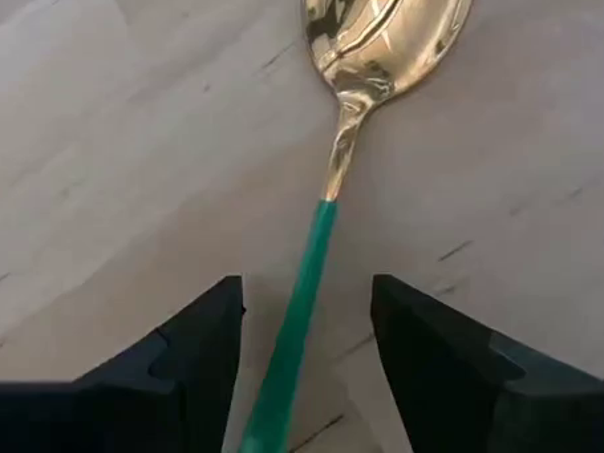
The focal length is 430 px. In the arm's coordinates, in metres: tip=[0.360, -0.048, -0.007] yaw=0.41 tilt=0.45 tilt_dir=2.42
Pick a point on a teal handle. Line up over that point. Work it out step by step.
Teal handle: pixel (305, 274)
Spot straight below the gripper: (305, 291)
Gap right in the image: about 0.000 m
Gap up in the image: about 0.004 m
Image right, in the arm's axes = (cos(yaw), sin(yaw)) = (cos(0.41), sin(0.41)) = (0.917, 0.399)
Image up, in the arm's axes = (-sin(yaw), cos(yaw)) = (-0.399, 0.917)
Move = gap right * image right + gap up * image up = 0.000 * (0.917, 0.399) + 0.004 * (-0.399, 0.917) = (-0.002, 0.004) m
Target = tip + move = (0.360, -0.048) + (-0.002, 0.004) = (0.358, -0.044) m
Distance to move = sqrt((-0.002)^2 + 0.004^2) = 0.004 m
Already lined up (within 0.02 m)? 0.004 < 0.02, so yes
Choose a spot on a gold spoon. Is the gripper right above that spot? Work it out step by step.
Gold spoon: pixel (377, 41)
Spot straight below the gripper: (305, 291)
Gap right in the image: about 0.018 m
Gap up in the image: about 0.063 m
Image right, in the arm's axes = (cos(yaw), sin(yaw)) = (cos(0.41), sin(0.41)) = (0.917, 0.399)
Image up, in the arm's axes = (-sin(yaw), cos(yaw)) = (-0.399, 0.917)
Move = gap right * image right + gap up * image up = 0.018 * (0.917, 0.399) + 0.063 * (-0.399, 0.917) = (-0.009, 0.065) m
Target = tip + move = (0.360, -0.048) + (-0.009, 0.065) = (0.351, 0.017) m
Distance to move = sqrt((-0.009)^2 + 0.065^2) = 0.066 m
Lined up (within 0.02 m)? 0.066 >= 0.02, so no
